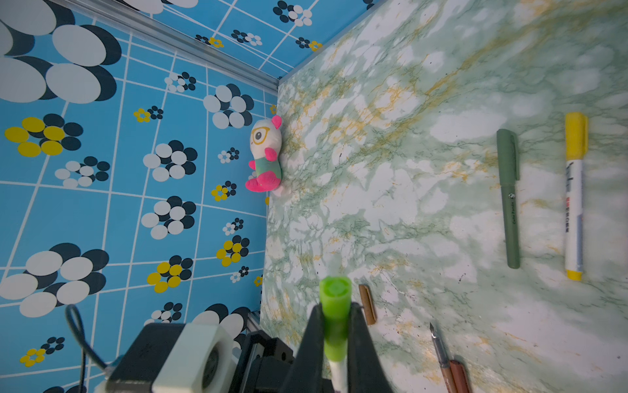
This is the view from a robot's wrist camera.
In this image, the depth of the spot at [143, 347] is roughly twelve centimetres.
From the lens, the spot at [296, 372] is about six centimetres away.
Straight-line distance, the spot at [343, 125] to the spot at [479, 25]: twenty-five centimetres.
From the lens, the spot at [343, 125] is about forty-five centimetres away.
